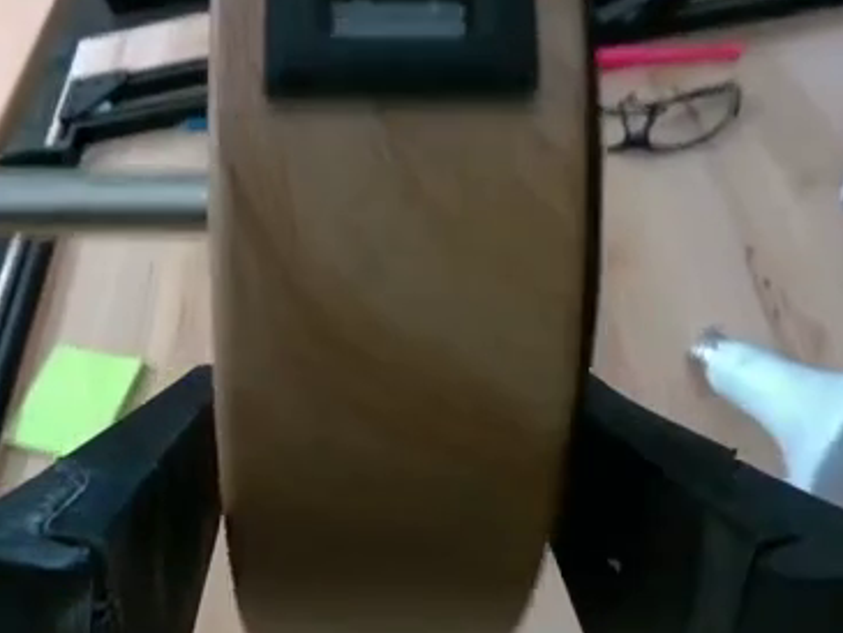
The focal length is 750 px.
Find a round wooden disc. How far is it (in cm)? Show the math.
Position in the image: (403, 243)
Edge pixels: (213, 251), (597, 251)
Apparent size = 597 − 213 = 384 px
Physical size ≈ 3.0 cm
Depth = focal length × physical size / apparent size = 750 × 3.0 / 384 = 5.9 cm
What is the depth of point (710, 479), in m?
0.069
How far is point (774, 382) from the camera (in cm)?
35.4
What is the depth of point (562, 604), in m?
0.361
